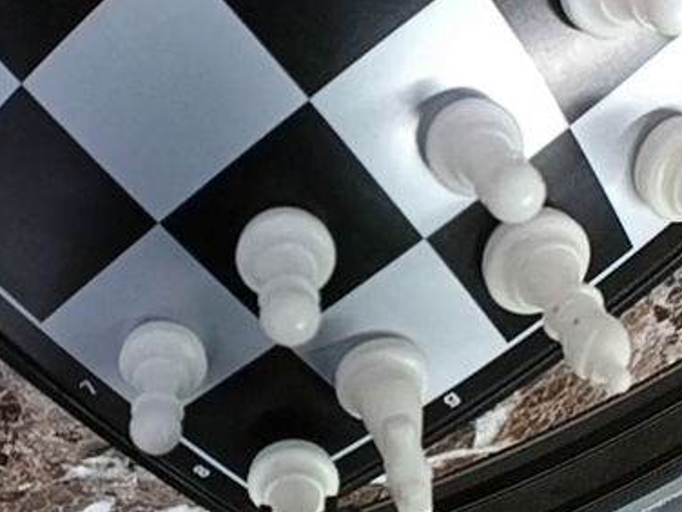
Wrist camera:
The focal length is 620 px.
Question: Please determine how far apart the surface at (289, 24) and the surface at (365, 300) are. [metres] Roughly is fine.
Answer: about 0.05 metres

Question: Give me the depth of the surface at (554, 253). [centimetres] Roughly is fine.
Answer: about 10 centimetres

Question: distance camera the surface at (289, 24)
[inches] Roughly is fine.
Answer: about 3 inches

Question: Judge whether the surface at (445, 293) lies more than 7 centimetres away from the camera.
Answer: yep

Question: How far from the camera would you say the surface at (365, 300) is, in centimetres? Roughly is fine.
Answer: about 11 centimetres

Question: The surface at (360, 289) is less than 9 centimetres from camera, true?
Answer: nope

